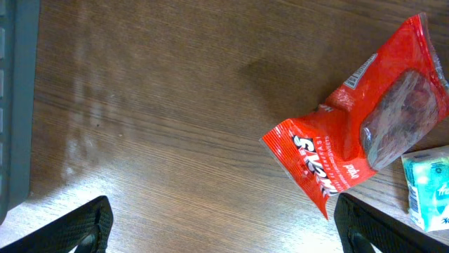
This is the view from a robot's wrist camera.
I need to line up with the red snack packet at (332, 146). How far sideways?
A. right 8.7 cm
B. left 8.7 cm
A

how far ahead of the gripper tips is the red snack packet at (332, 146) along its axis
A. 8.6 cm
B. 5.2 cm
A

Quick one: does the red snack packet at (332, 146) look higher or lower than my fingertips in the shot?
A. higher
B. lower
A

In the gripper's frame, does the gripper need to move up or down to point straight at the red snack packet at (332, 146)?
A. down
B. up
A

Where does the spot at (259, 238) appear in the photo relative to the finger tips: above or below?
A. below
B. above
A

